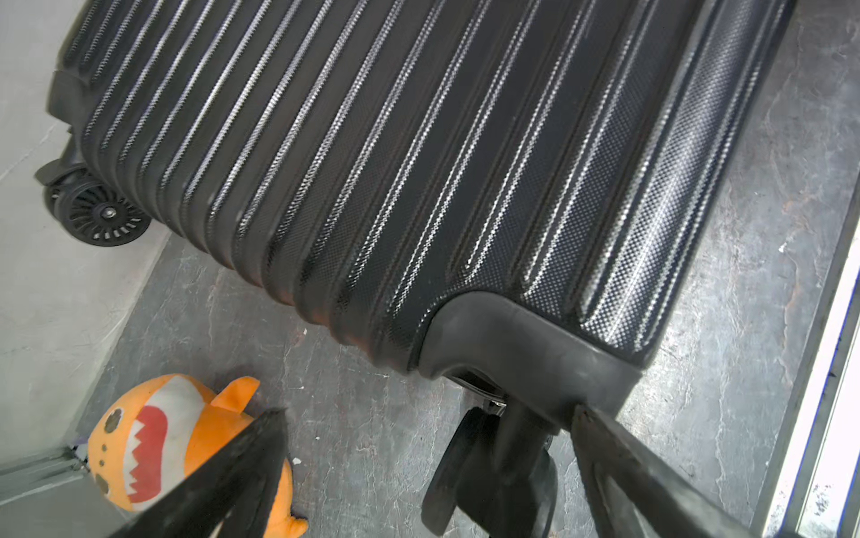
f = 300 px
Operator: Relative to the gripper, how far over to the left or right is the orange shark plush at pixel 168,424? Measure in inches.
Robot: left 10.0
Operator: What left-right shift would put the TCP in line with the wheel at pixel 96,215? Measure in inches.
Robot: left 10.0
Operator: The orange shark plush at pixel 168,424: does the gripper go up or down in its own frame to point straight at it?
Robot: down
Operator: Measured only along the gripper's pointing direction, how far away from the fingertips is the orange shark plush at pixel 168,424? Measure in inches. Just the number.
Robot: 5.2
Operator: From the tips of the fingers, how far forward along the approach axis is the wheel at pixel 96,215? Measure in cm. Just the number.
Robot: 15.7
